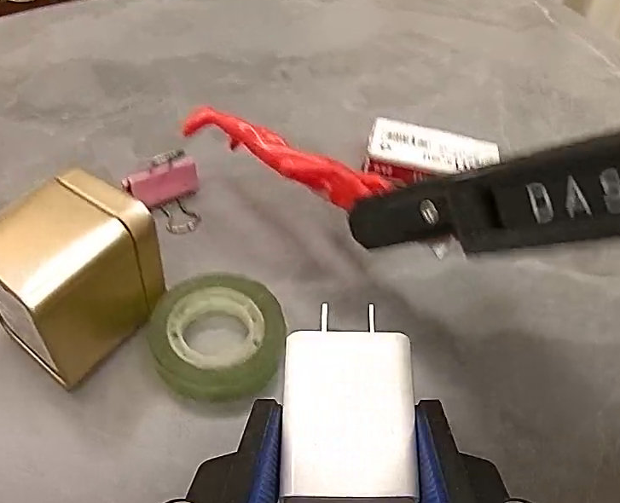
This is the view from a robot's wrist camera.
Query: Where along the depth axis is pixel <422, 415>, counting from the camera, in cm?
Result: 11.2
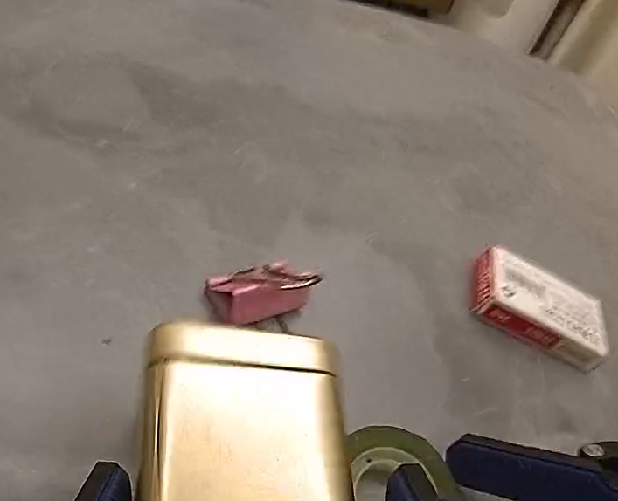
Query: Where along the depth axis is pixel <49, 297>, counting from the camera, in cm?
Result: 15.4
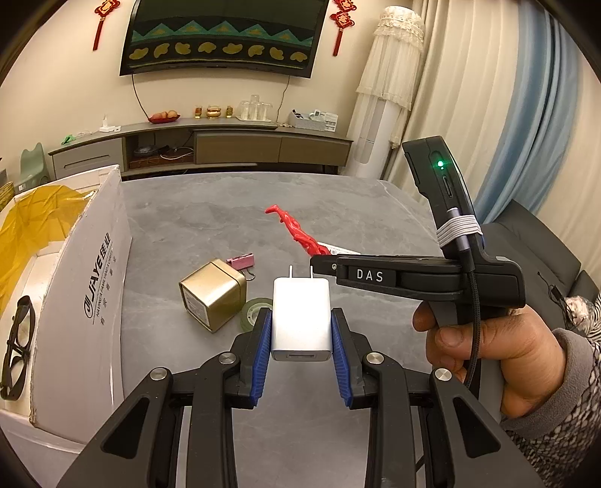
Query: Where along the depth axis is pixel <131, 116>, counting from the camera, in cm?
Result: 103.8
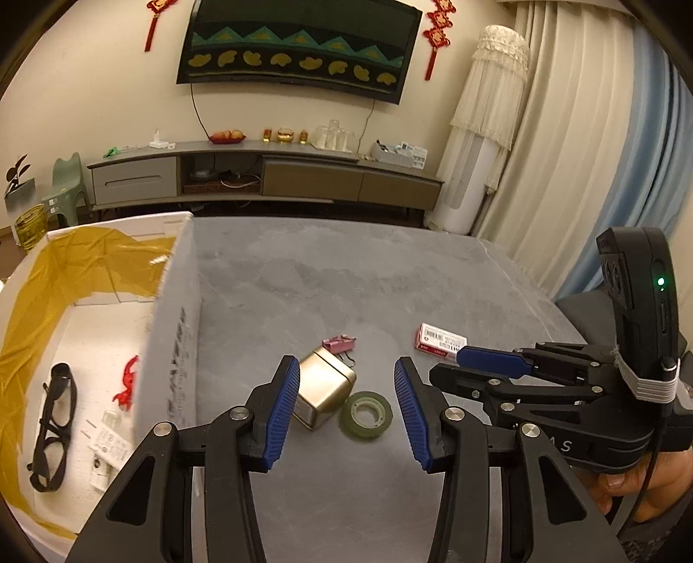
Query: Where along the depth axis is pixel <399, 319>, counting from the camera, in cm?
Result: 34.3
